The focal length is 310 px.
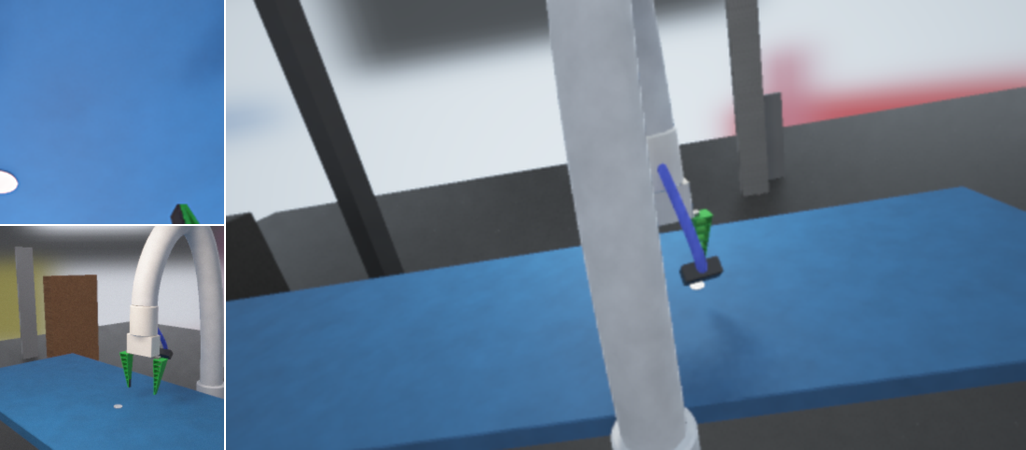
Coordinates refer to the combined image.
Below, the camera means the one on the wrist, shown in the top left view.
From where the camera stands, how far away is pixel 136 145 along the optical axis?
17.3cm

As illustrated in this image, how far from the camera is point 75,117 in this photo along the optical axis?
0.509 feet

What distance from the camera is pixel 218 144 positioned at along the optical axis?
17.8 cm

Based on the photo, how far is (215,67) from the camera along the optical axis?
0.470 feet
